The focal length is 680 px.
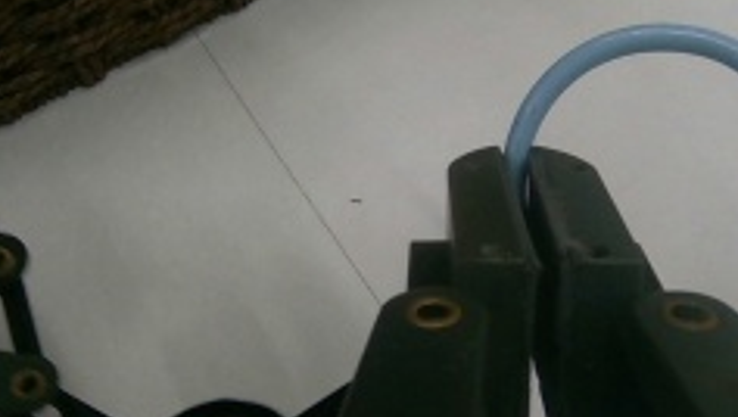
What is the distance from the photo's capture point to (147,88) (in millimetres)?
231

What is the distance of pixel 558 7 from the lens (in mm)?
231

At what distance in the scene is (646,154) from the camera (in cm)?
20.3

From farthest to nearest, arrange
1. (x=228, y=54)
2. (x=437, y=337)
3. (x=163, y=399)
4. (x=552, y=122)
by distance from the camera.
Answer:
(x=228, y=54)
(x=552, y=122)
(x=163, y=399)
(x=437, y=337)

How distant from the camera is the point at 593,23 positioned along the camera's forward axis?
22.7 centimetres

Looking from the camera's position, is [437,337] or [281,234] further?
[281,234]

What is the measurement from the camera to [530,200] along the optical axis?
0.095 metres

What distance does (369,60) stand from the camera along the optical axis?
0.750 ft

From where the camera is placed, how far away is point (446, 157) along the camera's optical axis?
210 millimetres

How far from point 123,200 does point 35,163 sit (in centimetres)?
3.3

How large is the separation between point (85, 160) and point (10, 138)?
27 mm

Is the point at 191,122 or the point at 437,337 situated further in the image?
the point at 191,122

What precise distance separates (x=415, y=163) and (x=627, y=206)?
6.6cm

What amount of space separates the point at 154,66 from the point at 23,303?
0.325ft

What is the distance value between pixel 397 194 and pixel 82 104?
0.355 feet

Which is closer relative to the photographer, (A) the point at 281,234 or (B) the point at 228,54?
(A) the point at 281,234

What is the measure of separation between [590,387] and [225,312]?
13.6 cm

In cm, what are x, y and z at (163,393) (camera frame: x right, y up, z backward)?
(-5.3, -4.8, -18.7)

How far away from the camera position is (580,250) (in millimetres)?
75

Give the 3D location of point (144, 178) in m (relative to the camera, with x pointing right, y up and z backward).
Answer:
(-0.067, 0.009, -0.216)

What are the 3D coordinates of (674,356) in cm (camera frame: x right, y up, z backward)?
(2.9, -1.4, -6.2)

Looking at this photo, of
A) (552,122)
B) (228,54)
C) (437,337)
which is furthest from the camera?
(228,54)

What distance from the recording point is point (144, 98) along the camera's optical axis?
230 millimetres
